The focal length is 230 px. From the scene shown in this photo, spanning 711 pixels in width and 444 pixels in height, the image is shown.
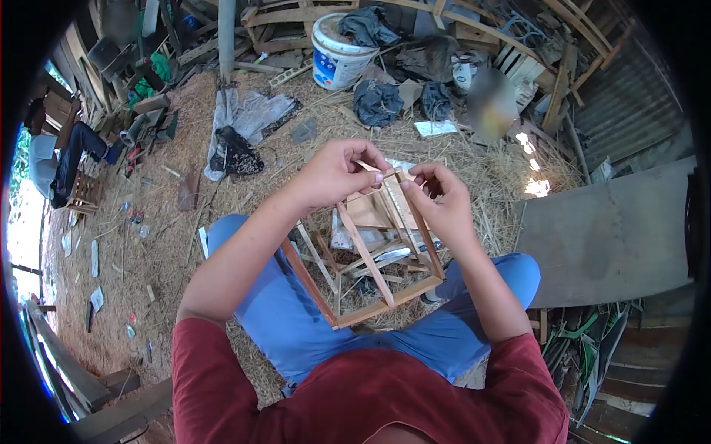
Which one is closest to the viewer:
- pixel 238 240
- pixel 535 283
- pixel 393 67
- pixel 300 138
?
pixel 238 240

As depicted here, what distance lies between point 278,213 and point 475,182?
99.5 cm

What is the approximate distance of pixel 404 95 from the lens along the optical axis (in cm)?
97.8

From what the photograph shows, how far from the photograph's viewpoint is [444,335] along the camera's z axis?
437 mm

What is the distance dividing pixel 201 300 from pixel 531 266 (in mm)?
635

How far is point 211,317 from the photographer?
0.894 feet

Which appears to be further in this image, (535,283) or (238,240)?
(535,283)

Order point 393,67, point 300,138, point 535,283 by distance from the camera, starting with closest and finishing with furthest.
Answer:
point 535,283 → point 300,138 → point 393,67

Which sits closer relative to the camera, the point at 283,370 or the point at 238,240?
the point at 238,240

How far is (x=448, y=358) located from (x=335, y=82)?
1168 mm

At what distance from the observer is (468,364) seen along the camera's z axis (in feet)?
1.335

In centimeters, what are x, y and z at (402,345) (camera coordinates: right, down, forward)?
(10.3, 27.3, 45.7)

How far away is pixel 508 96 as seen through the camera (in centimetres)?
96.4

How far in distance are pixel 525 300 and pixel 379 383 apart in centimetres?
38.2

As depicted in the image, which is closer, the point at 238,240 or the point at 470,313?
the point at 238,240

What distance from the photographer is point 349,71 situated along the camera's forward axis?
34.04 inches

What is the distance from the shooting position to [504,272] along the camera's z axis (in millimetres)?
439

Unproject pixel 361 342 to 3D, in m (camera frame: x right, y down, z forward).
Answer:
(0.010, 0.261, 0.462)

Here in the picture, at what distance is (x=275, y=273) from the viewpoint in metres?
0.362

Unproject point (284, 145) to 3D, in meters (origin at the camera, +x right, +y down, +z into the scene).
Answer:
(-0.321, -0.357, 0.935)

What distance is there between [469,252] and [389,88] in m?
0.913

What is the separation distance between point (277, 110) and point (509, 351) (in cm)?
116.9

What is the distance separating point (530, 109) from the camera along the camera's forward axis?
3.580 ft
